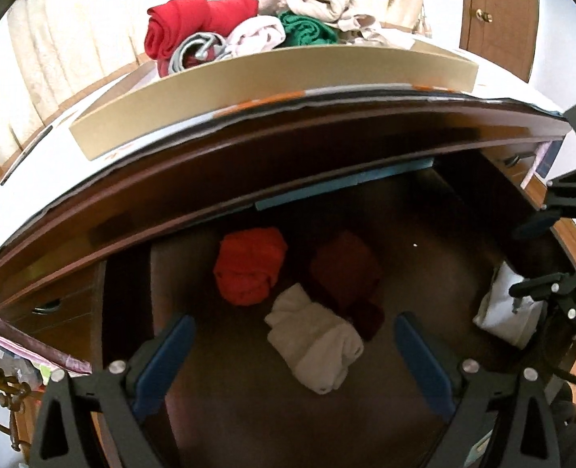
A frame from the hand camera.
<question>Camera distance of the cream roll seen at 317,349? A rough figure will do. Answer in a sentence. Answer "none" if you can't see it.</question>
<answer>The estimated depth of the cream roll seen at 317,349 from the camera is 16 centimeters.</answer>
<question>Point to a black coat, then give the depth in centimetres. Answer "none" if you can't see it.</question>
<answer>none</answer>
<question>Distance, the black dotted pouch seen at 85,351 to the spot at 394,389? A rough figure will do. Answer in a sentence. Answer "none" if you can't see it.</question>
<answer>none</answer>
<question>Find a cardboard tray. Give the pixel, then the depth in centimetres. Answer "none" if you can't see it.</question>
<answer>260,86, 12 centimeters</answer>
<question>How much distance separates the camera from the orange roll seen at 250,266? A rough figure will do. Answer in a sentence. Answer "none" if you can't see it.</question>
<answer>The camera is separated from the orange roll seen at 250,266 by 20 centimeters.</answer>
